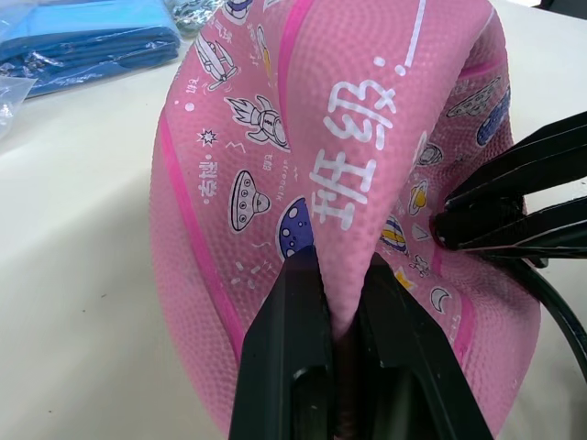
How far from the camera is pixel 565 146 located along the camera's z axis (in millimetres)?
115

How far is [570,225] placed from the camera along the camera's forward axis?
0.113 meters

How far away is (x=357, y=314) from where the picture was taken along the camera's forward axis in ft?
0.211

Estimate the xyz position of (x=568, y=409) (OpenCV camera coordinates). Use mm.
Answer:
(130, 88, 169)

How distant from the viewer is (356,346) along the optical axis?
6.4 cm

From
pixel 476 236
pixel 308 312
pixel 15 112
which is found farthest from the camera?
pixel 15 112

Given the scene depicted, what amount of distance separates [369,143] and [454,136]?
89mm

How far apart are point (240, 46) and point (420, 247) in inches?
3.77

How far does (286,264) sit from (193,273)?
0.140ft

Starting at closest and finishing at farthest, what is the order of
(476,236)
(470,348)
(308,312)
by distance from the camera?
(308,312)
(470,348)
(476,236)

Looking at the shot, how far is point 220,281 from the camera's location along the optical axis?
10.2 centimetres

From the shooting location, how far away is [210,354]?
9.7 cm

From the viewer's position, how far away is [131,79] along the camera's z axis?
15.28 inches

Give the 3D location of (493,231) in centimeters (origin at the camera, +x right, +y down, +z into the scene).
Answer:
(6.9, 0.3, 12.4)

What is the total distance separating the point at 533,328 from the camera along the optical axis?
0.132 metres

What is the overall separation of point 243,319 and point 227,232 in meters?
0.026

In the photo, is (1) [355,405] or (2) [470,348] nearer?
(1) [355,405]

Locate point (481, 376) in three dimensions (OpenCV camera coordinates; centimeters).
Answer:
(5.2, 4.3, 10.0)

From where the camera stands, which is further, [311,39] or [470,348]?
[470,348]

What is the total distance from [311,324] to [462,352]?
63 mm

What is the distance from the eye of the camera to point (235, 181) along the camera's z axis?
11.3cm

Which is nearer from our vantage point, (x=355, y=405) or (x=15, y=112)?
(x=355, y=405)

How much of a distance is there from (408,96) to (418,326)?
40 millimetres
